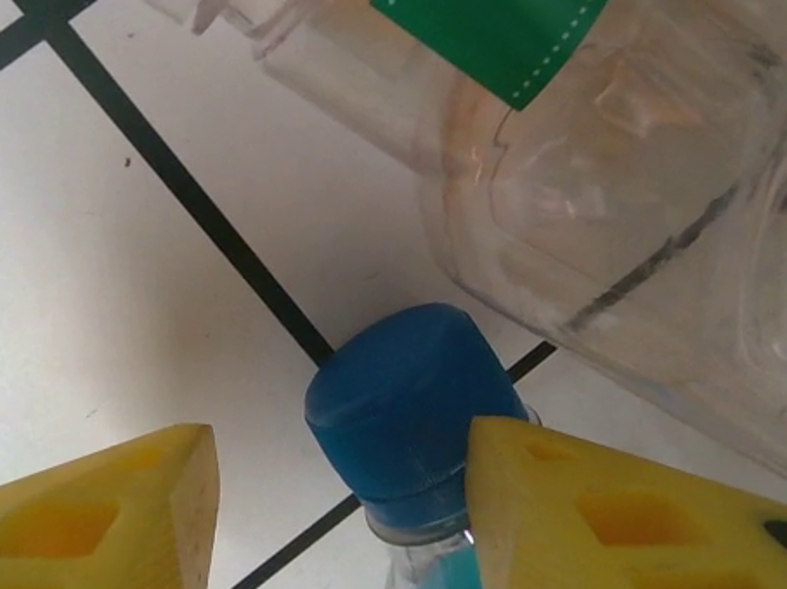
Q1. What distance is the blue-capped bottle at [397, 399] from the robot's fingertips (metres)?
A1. ~0.011 m

